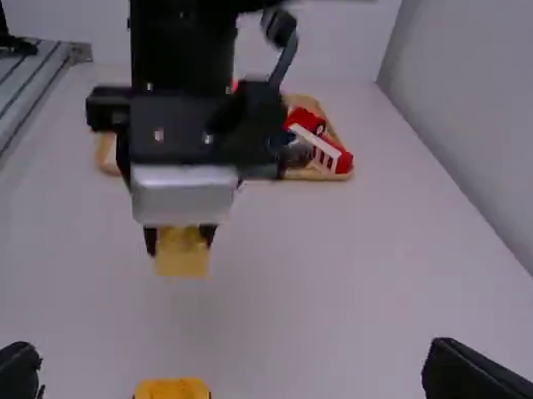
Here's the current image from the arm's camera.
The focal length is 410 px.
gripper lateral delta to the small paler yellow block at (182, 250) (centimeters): left 3.1
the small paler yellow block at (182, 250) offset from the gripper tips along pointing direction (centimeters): 14.7
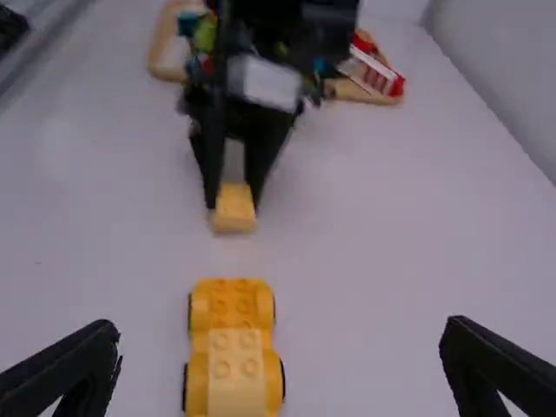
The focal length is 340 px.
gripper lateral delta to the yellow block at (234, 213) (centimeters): left 3.8
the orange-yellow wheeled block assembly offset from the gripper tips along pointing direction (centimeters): 6.1
